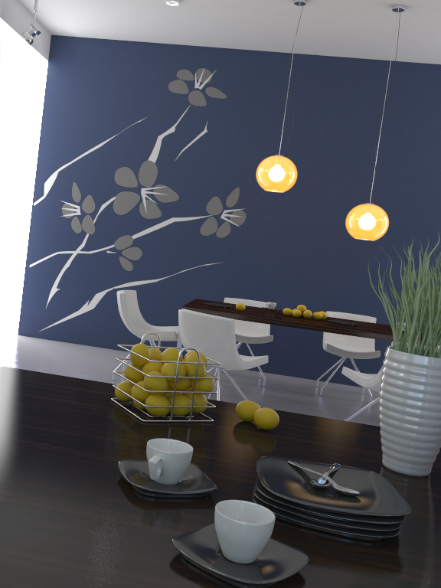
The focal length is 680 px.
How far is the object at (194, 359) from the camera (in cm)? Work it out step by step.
Edge pixels: (184, 356), (207, 361)
Actual size ≈ 5.8 cm
Size in pixels = √((207 - 184)² + (361 - 356)²) = 24 px
Depth = focal length · actual size / size in pixels = 680 · 5.8 / 24 = 164.3 cm
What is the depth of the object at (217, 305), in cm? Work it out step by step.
Edge pixels: (203, 303), (233, 306)
Actual size ≈ 26.9 cm
Size in pixels = √((233 - 203)² + (306 - 303)²) = 30 px
Depth = focal length · actual size / size in pixels = 680 · 26.9 / 30 = 609.7 cm
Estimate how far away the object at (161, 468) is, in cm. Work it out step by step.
Edge pixels: (118, 463), (215, 488)
Actual size ≈ 16.8 cm
Size in pixels = √((215 - 118)² + (488 - 463)²) = 100 px
Depth = focal length · actual size / size in pixels = 680 · 16.8 / 100 = 114.2 cm
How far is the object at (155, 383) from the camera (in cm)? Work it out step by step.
Edge pixels: (143, 381), (167, 381)
Actual size ≈ 5.3 cm
Size in pixels = 167 - 143 = 24 px
Depth = focal length · actual size / size in pixels = 680 · 5.3 / 24 = 150.2 cm
